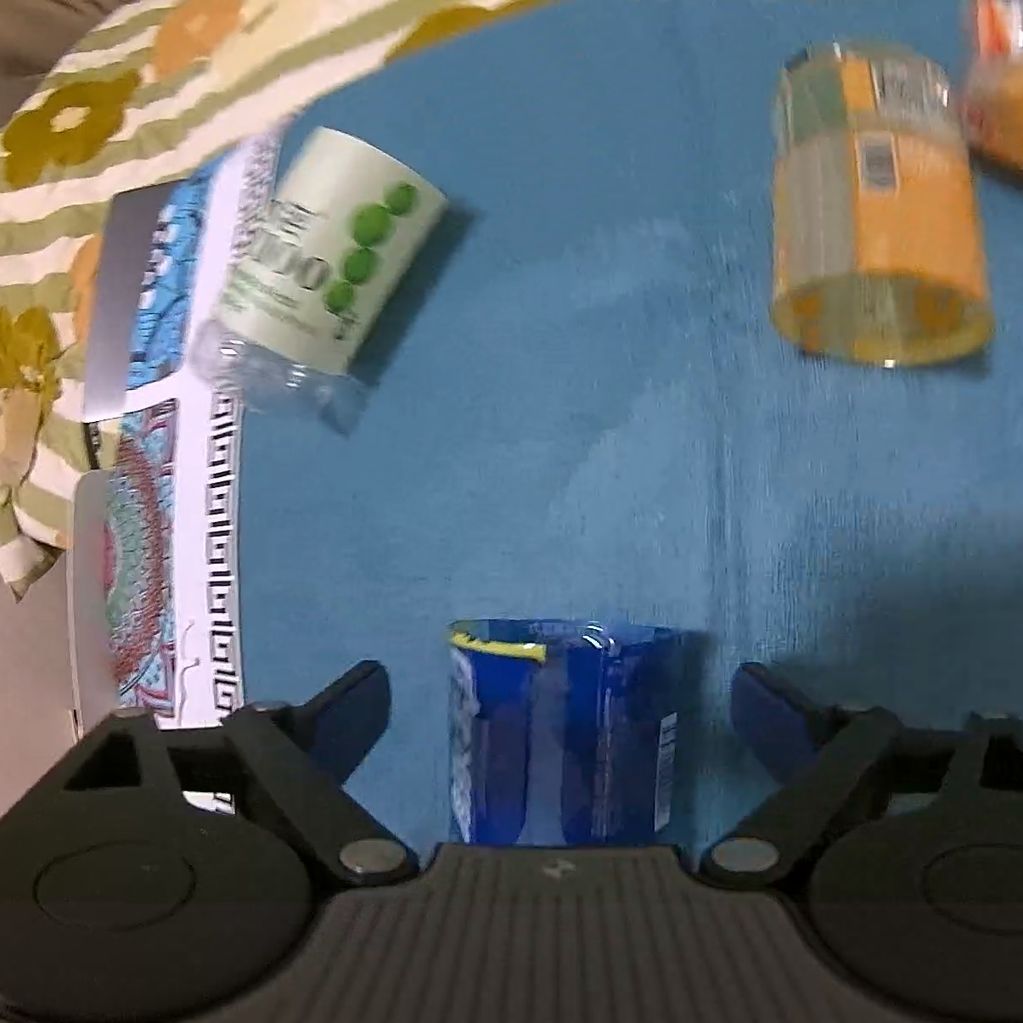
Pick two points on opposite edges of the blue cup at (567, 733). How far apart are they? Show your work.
True size ≈ 5.9 cm
Opposite edges: (450, 732), (676, 734)
Size in the image = sqrt((676 - 450)^2 + (734 - 732)^2) = 226 px
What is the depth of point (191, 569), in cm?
29.6
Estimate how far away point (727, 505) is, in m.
0.19
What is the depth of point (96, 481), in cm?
31.2
